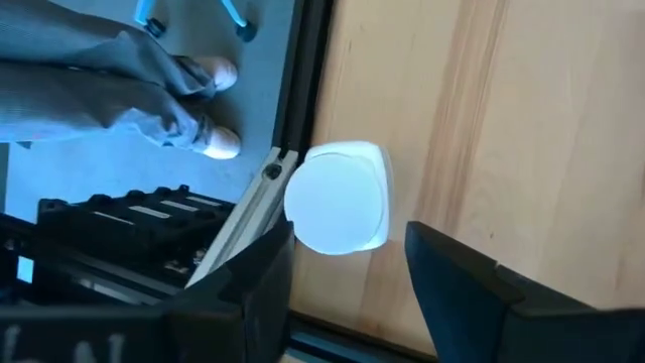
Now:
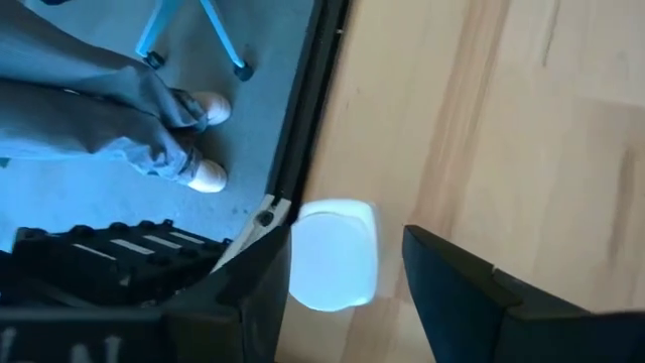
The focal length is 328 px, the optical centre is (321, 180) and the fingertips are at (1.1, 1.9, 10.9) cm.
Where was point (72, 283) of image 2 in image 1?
[94, 246]
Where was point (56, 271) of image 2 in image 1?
[79, 235]
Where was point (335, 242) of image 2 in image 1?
[341, 183]
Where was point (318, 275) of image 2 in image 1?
[325, 218]
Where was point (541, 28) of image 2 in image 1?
out of view
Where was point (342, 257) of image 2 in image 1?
[348, 198]
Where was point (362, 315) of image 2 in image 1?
[377, 259]
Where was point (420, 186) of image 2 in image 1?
[433, 124]
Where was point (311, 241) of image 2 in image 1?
[316, 183]
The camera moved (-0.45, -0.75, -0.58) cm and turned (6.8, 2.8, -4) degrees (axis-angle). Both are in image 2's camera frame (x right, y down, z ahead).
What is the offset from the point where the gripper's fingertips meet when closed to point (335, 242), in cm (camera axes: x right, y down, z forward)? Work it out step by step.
Match in image 1: (341, 183)
Lens distortion: small
Corrected for the turn = (341, 183) rotated by (-6.8, -2.8, 4) degrees = (323, 223)
Disparity in y = 223 - 242 = -19 px
Pixels from centre = 223 - 180 = 43 px
Depth = (focal length * move down - pixels from centre * move ahead) / disparity = (328 * (-0.75) - 43 * (-0.58)) / (-19) = (-246 - (-24.94)) / (-19) = -221.06 / (-19) = 11.6 cm
Right of the camera = (x - centre x) * depth / focal length = (335 - 321) * 11.6 / 328 = 0.5 cm
Down from the camera = (y - centre y) * depth / focal length = (242 - 180) * 11.6 / 328 = 2.2 cm
From the fingertips = (right, down, depth) - fingertips = (0.5, 2.2, 11.6) - (1.1, 1.9, 10.9) = (-0.6, 0.3, 0.7) cm
If I closed now, would that point be between the fingertips? maybe
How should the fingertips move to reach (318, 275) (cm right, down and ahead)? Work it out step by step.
Match in image 1: (325, 218)
Lens distortion: small
Corrected for the turn = (325, 218) rotated by (-6.8, -2.8, 4) degrees = (305, 258)
Disparity in y = 258 - 275 = -17 px
Pixels from centre = 258 - 180 = 78 px
Depth = (focal length * move down - pixels from centre * move ahead) / disparity = (328 * (-0.75) - 78 * (-0.58)) / (-17) = (-246 - (-45.24)) / (-17) = -200.76 / (-17) = 11.8 cm
Right of the camera = (x - centre x) * depth / focal length = (318 - 321) * 11.8 / 328 = -0.1 cm
Down from the camera = (y - centre y) * depth / focal length = (275 - 180) * 11.8 / 328 = 3.4 cm
From the fingertips = (right, down, depth) - fingertips = (-0.1, 3.4, 11.8) - (1.1, 1.9, 10.9) = (-1.2, 1.5, 0.9) cm
If I closed now, would that point be between the fingertips? maybe
